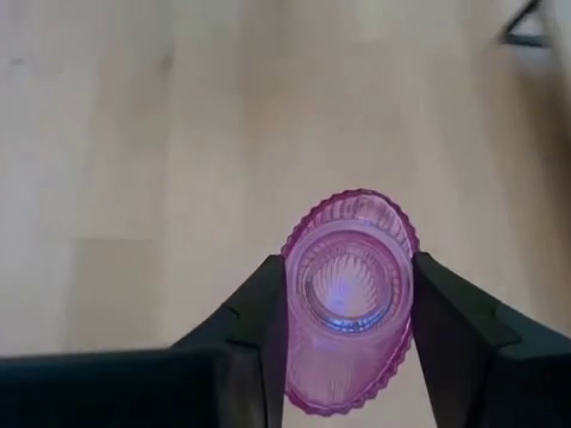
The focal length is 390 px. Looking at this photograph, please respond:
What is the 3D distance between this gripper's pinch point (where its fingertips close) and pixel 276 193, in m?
0.141

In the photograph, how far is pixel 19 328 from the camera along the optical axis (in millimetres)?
198

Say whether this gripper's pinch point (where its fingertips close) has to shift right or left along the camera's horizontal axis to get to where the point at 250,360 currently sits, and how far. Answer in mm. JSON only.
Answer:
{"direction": "left", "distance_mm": 21}

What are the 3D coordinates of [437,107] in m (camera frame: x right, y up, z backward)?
(0.116, 0.082, -0.290)

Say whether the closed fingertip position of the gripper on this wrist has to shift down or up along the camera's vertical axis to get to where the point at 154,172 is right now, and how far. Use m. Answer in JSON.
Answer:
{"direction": "up", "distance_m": 0.043}

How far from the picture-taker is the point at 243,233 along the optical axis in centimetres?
23.3

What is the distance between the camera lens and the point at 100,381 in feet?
0.120

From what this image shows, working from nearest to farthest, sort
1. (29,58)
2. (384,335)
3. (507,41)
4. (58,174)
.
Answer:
(384,335)
(58,174)
(29,58)
(507,41)

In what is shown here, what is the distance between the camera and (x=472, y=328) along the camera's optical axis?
66 mm

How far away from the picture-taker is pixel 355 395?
0.098 metres

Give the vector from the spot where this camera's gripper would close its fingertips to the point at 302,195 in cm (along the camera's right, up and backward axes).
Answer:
(-0.5, 3.0, -13.8)

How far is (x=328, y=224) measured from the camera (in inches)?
4.05

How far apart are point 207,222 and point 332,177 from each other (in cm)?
8.5

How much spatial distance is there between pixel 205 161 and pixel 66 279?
0.101m

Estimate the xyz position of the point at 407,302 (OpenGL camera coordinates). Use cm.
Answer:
(3.1, -2.2, -9.6)

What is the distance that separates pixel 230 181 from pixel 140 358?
0.209 m

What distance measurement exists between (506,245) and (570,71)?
0.438ft

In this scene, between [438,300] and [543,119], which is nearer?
[438,300]

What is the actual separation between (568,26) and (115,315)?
1.202 ft

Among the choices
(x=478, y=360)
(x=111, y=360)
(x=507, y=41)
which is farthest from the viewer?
(x=507, y=41)

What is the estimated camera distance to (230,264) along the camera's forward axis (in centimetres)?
22.5

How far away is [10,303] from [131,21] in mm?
193

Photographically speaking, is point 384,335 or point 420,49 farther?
point 420,49

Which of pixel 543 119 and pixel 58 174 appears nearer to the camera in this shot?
pixel 58 174

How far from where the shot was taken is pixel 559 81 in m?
0.270

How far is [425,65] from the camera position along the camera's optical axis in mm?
301

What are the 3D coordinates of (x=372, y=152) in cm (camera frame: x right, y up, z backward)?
(6.1, 4.3, -26.7)
